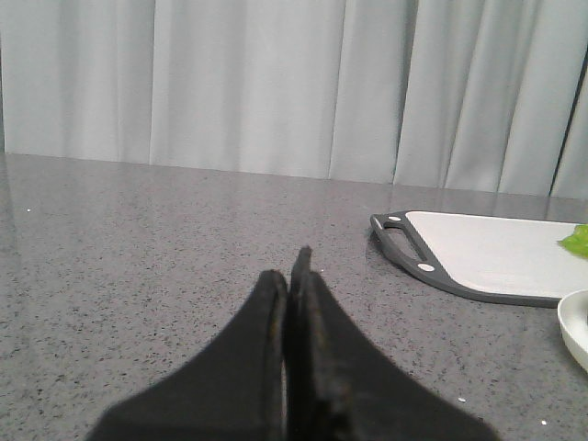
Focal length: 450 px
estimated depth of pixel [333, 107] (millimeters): 750
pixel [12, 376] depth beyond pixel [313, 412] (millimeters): 184
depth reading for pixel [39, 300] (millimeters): 333
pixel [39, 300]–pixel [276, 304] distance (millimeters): 298
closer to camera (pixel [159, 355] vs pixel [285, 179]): pixel [159, 355]
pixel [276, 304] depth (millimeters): 104
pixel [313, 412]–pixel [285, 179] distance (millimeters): 692
